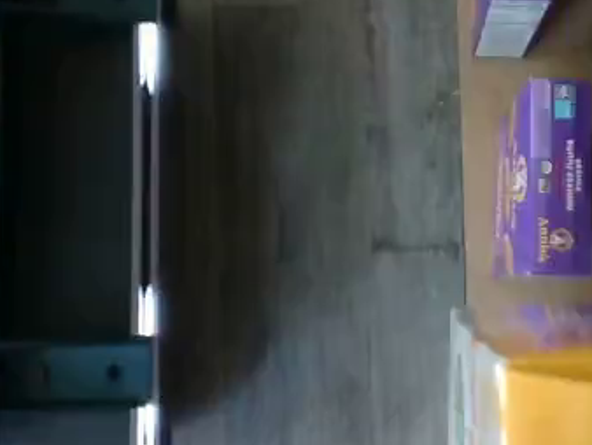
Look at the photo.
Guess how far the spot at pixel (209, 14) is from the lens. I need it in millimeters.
1036 mm.
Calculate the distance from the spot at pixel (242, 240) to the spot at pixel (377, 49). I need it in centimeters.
22.6 cm.
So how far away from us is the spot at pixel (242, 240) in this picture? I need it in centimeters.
101.7 cm.
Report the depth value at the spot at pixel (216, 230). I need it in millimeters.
1020 mm.
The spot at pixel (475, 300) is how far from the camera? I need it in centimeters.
93.2 cm.
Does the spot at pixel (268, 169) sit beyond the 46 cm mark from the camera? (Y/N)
Y.
